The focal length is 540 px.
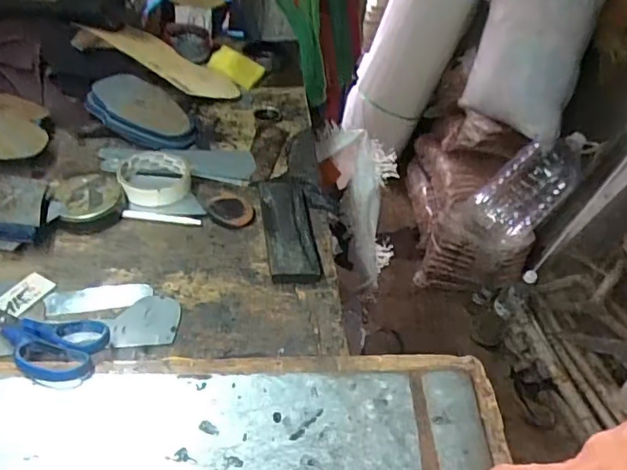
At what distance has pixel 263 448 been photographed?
0.406 meters

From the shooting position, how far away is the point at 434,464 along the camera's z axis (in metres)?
0.405

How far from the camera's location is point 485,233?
1.647 metres

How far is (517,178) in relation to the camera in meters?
1.599

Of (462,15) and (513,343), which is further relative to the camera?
(462,15)

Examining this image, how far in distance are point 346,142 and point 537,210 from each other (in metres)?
0.895

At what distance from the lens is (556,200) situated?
1635 millimetres

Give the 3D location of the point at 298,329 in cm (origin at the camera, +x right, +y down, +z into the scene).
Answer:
(-1.5, 9.2, 52.0)

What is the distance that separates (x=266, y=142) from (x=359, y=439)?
0.473m

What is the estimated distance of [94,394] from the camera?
0.427m

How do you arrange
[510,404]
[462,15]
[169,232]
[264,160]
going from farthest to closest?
[462,15] → [510,404] → [264,160] → [169,232]

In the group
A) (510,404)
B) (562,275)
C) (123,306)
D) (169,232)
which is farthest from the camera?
(562,275)

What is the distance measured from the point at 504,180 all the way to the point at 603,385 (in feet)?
2.094

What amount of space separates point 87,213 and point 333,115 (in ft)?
1.884

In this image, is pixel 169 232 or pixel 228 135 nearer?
pixel 169 232

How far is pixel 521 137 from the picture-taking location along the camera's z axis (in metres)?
1.850

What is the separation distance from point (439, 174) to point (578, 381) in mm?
817

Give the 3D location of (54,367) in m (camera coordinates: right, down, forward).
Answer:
(-0.215, 0.110, 0.444)

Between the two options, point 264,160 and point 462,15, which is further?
point 462,15

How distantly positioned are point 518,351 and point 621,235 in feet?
1.641

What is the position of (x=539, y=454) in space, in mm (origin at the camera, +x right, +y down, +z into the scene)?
(613, 596, 1453)

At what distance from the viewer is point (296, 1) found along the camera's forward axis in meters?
0.899

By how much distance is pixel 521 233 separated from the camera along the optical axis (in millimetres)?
1653
